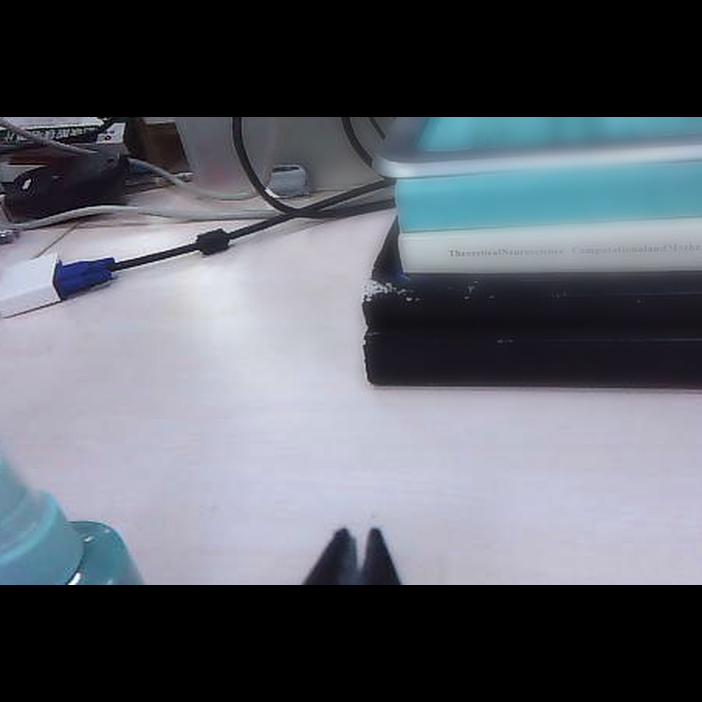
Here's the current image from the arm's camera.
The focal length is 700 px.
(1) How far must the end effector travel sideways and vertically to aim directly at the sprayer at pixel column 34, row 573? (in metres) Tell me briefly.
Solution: About 0.090 metres to the left and 0.074 metres down.
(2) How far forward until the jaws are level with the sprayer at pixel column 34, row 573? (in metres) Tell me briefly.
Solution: Something like 0.045 metres.
